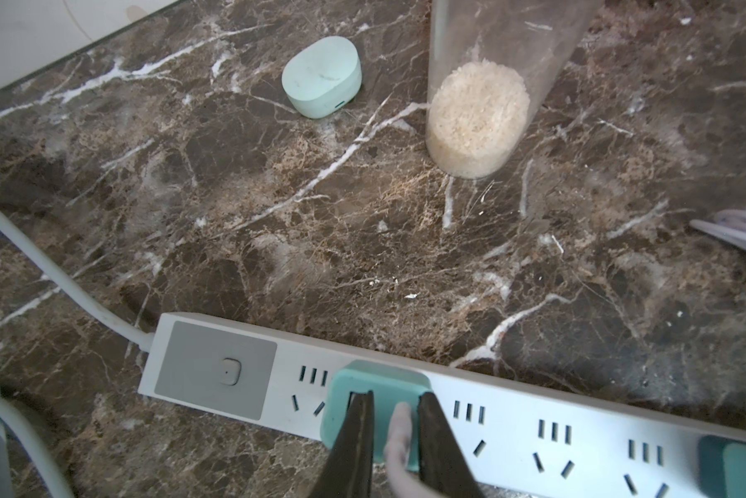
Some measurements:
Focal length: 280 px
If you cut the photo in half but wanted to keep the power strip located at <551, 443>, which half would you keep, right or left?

Right

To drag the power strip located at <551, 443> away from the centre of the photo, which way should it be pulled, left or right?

Right

